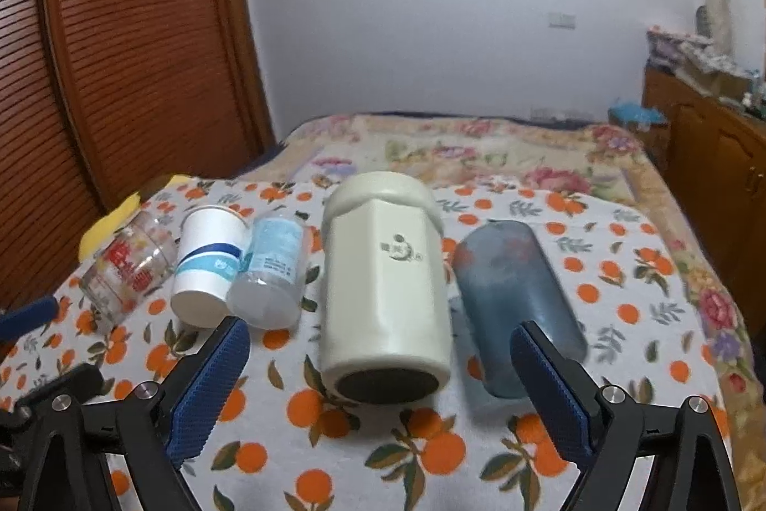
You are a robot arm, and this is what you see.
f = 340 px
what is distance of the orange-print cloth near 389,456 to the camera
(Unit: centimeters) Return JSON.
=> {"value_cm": 15.9}
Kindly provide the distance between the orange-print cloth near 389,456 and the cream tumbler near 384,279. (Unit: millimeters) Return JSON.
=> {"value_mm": 103}
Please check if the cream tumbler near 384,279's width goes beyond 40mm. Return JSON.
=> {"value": true}
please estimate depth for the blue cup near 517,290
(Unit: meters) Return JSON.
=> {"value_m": 0.175}
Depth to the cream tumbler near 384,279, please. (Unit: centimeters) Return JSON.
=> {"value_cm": 17.2}
